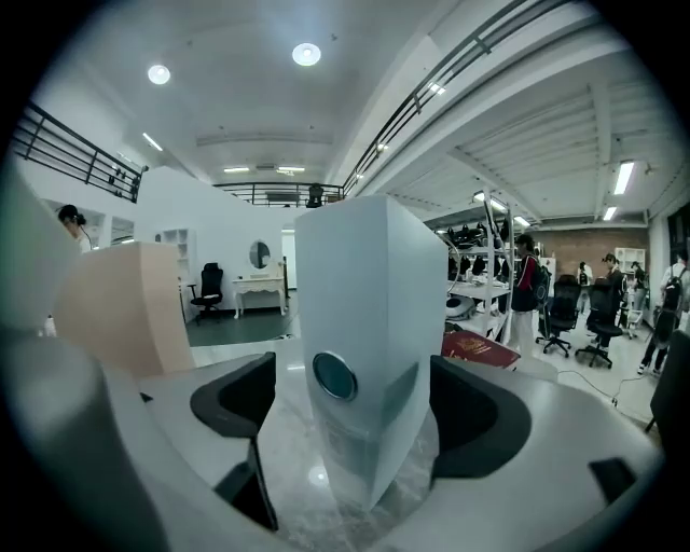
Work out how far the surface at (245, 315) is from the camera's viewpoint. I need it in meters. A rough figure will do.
2.9 m
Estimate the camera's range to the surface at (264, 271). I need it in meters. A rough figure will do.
3.2 m
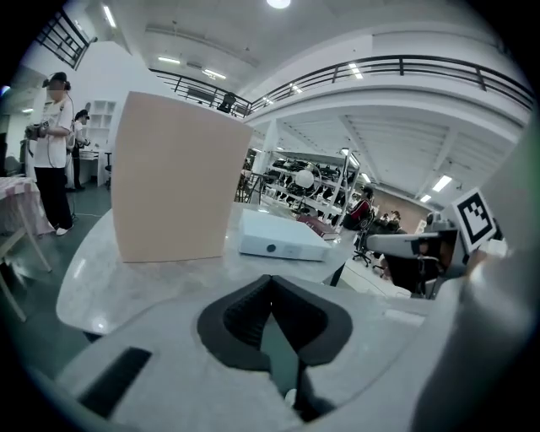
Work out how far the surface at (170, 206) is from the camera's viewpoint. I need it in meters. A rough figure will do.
0.2 m
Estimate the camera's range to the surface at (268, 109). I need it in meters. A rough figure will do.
2.8 m
